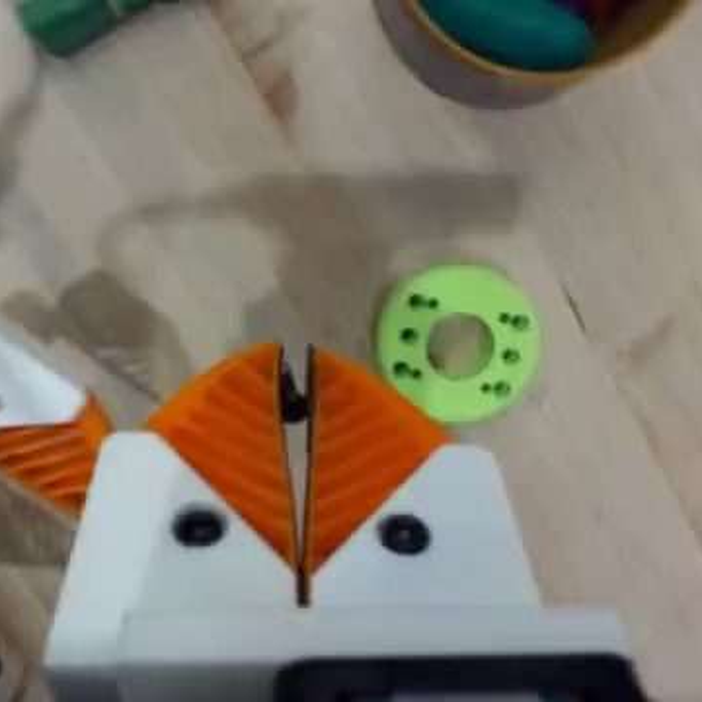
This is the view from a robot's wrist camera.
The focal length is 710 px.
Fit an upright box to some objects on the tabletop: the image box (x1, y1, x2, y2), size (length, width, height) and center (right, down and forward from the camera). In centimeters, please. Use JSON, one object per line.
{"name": "green object", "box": [376, 265, 540, 423], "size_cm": [9.1, 8.2, 2.0], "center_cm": [5.8, -0.6, 40.8]}

